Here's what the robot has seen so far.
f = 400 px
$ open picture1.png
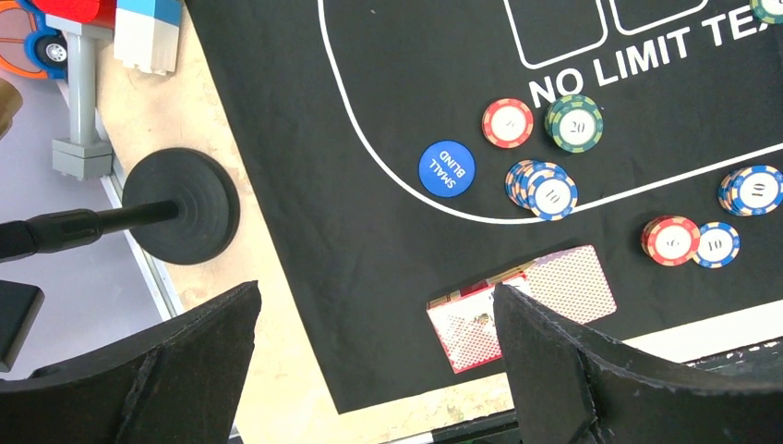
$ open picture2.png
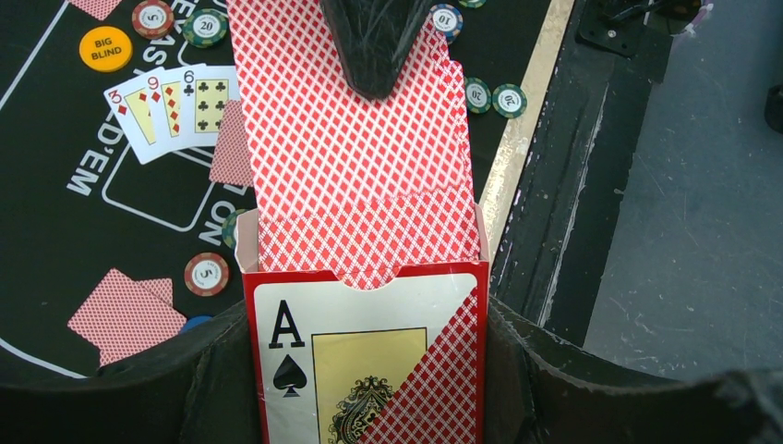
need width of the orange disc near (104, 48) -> about 2.1 in
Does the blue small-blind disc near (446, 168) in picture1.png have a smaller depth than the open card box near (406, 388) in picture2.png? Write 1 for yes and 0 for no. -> 0
